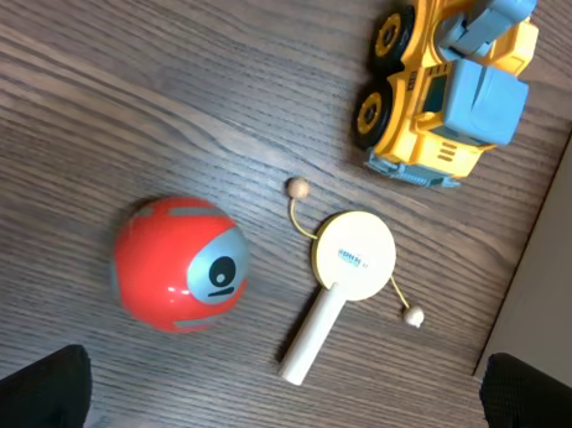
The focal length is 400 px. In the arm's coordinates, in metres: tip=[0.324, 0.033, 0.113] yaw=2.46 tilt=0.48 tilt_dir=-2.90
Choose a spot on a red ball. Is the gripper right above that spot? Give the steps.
Red ball: pixel (181, 252)
Going straight down, the gripper lands at: (234, 291)
Gap right in the picture ≈ -0.021 m
Gap up in the picture ≈ 0.018 m
Picture right, in the arm's axes = (cos(yaw), sin(yaw)) = (cos(2.46), sin(2.46)) = (-0.777, 0.630)
Picture up, in the arm's axes = (-sin(yaw), cos(yaw)) = (-0.630, -0.777)
Move = gap right · picture right + gap up · picture up = -0.021 · (-0.777, 0.630) + 0.018 · (-0.630, -0.777) = (0.005, -0.027) m
New position = tip + move = (0.324, 0.033) + (0.005, -0.027) = (0.329, 0.006) m
Length of the move = √(0.005² + (-0.027)²) = 0.027 m
Lined up (within 0.02 m)? 0.027 ≥ 0.02, so no
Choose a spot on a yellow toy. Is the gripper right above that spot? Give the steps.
Yellow toy: pixel (440, 111)
Going straight down, the gripper lands at: (234, 291)
Gap right in the picture ≈ 0.089 m
Gap up in the picture ≈ 0.077 m
Picture right, in the arm's axes = (cos(yaw), sin(yaw)) = (cos(2.46), sin(2.46)) = (-0.777, 0.630)
Picture up, in the arm's axes = (-sin(yaw), cos(yaw)) = (-0.630, -0.777)
Move = gap right · picture right + gap up · picture up = 0.089 · (-0.777, 0.630) + 0.077 · (-0.630, -0.777) = (-0.118, -0.004) m
New position = tip + move = (0.324, 0.033) + (-0.118, -0.004) = (0.206, 0.029) m
Length of the move = √((-0.118)² + (-0.004)²) = 0.118 m
Lined up (within 0.02 m)? 0.118 ≥ 0.02, so no
